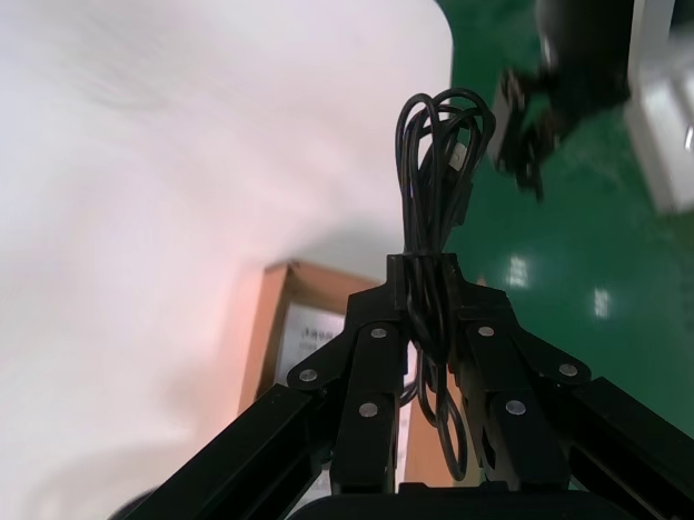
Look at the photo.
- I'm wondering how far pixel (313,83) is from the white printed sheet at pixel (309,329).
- 25.1 centimetres
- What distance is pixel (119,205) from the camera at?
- 37.0 centimetres
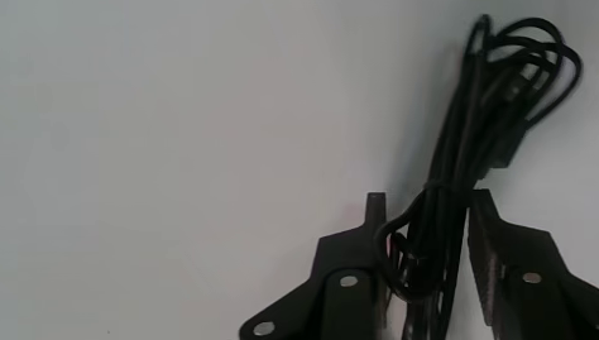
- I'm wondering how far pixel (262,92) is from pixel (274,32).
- 2.2 centimetres
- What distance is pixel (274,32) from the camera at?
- 19.8 centimetres
